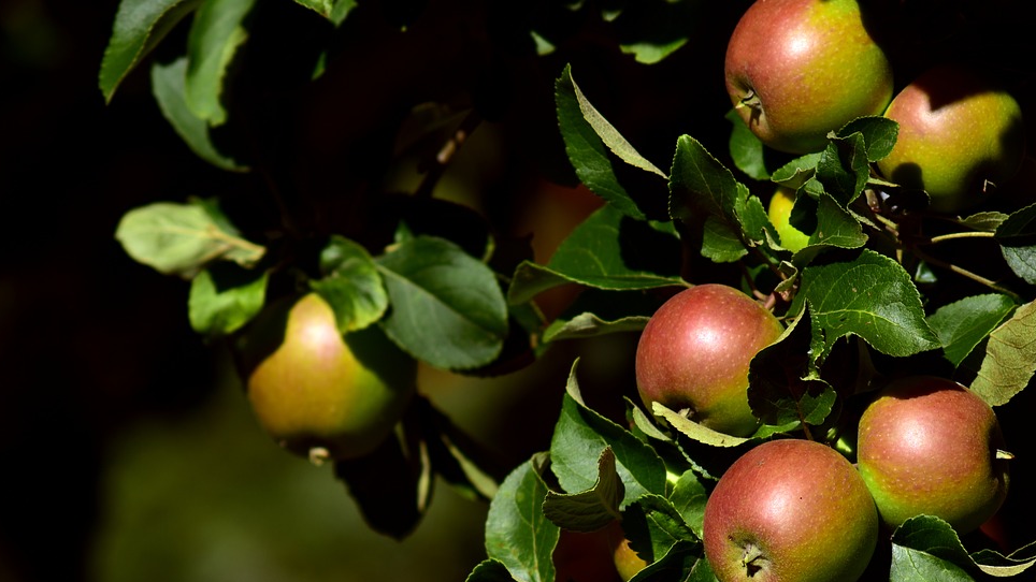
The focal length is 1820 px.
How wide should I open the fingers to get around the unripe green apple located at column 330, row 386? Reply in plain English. 73 mm or so.
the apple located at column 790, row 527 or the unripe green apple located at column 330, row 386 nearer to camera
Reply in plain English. The apple, it seems.
